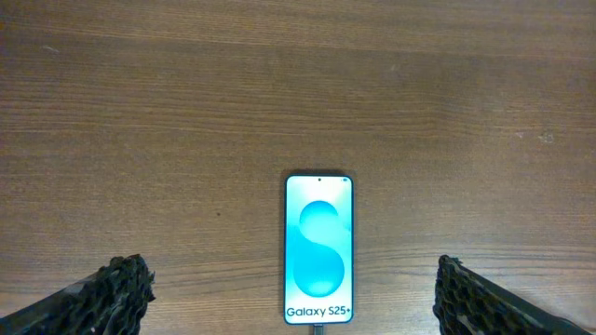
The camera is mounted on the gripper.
Query: left or right of the jaws: the phone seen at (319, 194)
Result: Right.
Query: By how much should the gripper move forward to bring its tips level with the phone? A rough figure will do. Write numbers in words.
Result: Eight inches.
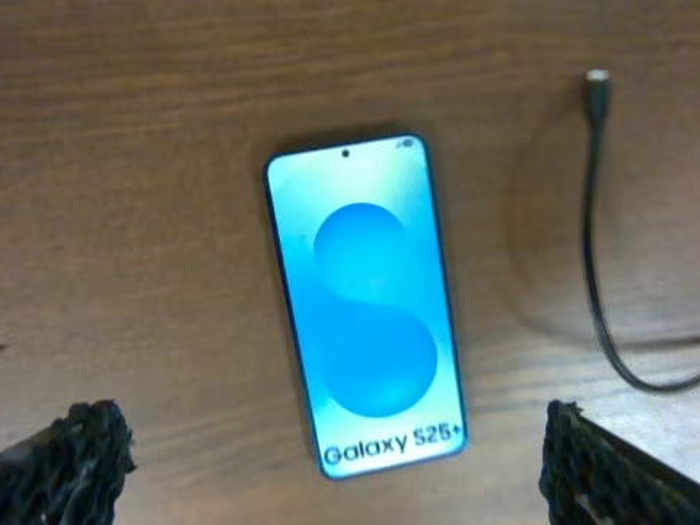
Query: By how much should the gripper move forward to bring its tips level with the phone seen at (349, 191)? A rough figure will do. Write numbers in words.
Result: Five inches.
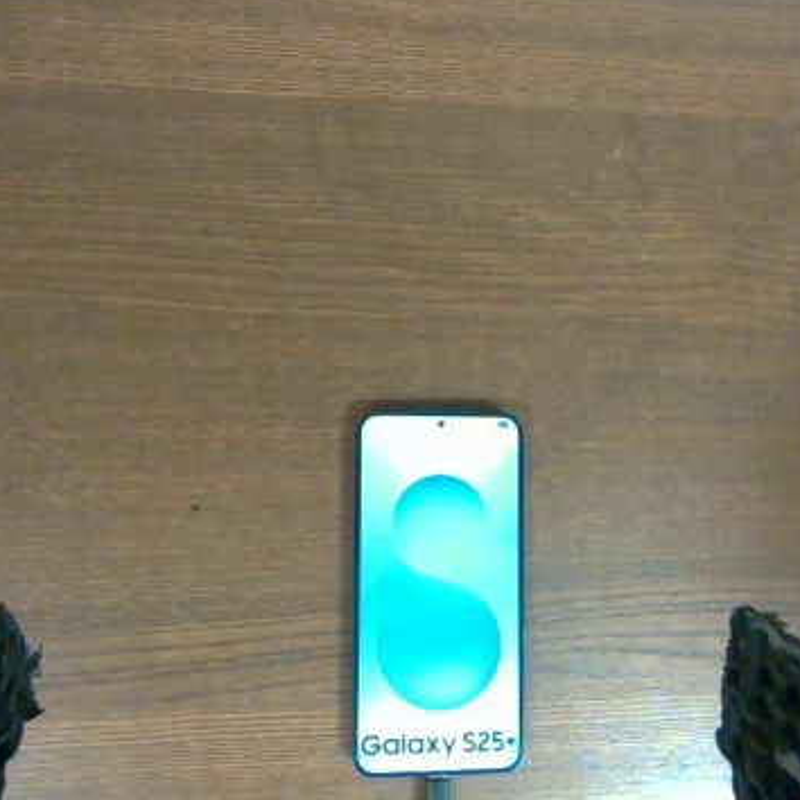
Query: By how much should the gripper move forward to bring its tips level with the phone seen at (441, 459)? A rough figure will do. Write numbers in words.
Result: Eight inches.
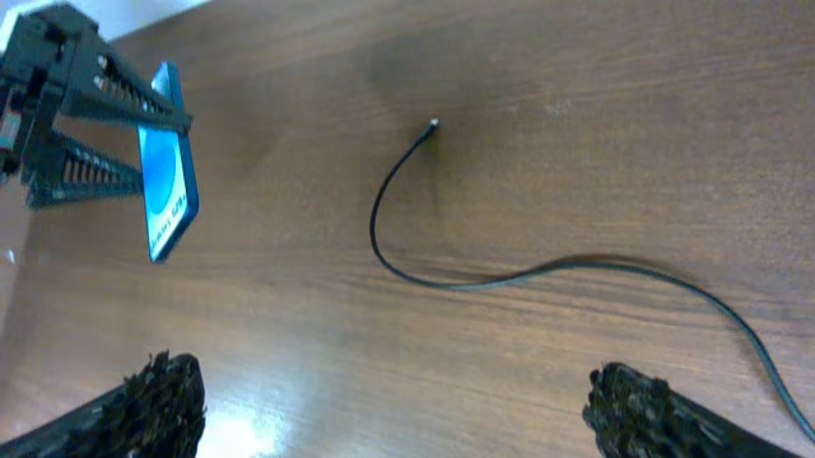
Query: By how much should the gripper move forward to bring its tips level with the phone? A rough figure will do. Write numbers in words.
Result: Nine inches.
